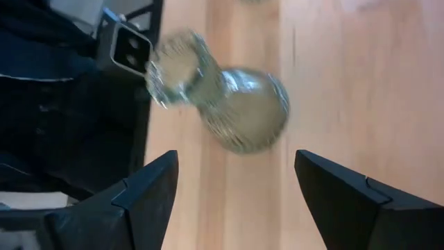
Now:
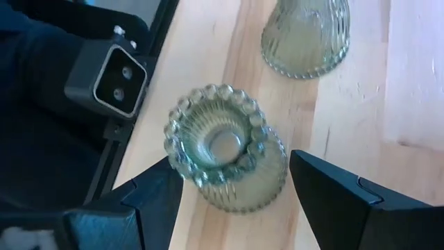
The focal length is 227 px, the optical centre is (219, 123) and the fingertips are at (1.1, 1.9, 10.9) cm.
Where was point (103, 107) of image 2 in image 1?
[123, 70]
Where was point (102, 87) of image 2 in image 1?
[117, 54]
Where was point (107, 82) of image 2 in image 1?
[120, 51]
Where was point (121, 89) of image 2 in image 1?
[132, 56]
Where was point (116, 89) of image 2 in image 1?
[129, 56]
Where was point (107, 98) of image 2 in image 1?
[123, 61]
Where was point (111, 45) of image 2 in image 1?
[116, 22]
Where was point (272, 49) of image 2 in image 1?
out of view
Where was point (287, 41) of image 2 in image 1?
out of view
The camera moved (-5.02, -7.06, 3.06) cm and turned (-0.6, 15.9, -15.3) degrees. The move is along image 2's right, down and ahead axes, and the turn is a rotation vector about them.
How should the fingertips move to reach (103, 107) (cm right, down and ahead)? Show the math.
In image 1: (123, 70)
Lens distortion: small
With the camera's turn undone = (123, 70) rotated by (0.6, -15.9, 15.3) degrees = (59, 21)
Disparity in y = 21 - 107 = -86 px
Pixels from centre = 21 - 123 = -102 px
Depth = (focal length * move down - pixels from centre * move ahead) / disparity = (227 * (-7.06) - (-102) * 3.06) / (-86) = (-1602.62 - (-312.12)) / (-86) = -1290.5 / (-86) = 15.0 cm
Right of the camera = (x - centre x) * depth / focal length = (103 - 219) * 15.0 / 227 = -7.7 cm
Down from the camera = (y - centre y) * depth / focal length = (107 - 123) * 15.0 / 227 = -1.1 cm
Offset = (right, down, depth) - fingertips = (-7.7, -1.1, 15.0) - (1.1, 1.9, 10.9) = (-8.8, -3.0, 4.1) cm
Would closing now pinch that exact spot? no
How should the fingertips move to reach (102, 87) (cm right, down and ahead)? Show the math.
In image 1: (117, 54)
Lens distortion: small
With the camera's turn undone = (117, 54) rotated by (0.6, -15.9, 15.3) degrees = (57, 1)
Disparity in y = 1 - 87 = -86 px
Pixels from centre = 1 - 123 = -122 px
Depth = (focal length * move down - pixels from centre * move ahead) / disparity = (227 * (-7.06) - (-122) * 3.06) / (-86) = (-1602.62 - (-373.32)) / (-86) = -1229.3 / (-86) = 14.3 cm
Right of the camera = (x - centre x) * depth / focal length = (102 - 219) * 14.3 / 227 = -7.4 cm
Down from the camera = (y - centre y) * depth / focal length = (87 - 123) * 14.3 / 227 = -2.3 cm
Offset = (right, down, depth) - fingertips = (-7.4, -2.3, 14.3) - (1.1, 1.9, 10.9) = (-8.5, -4.2, 3.4) cm
Would closing now pinch that exact spot? no
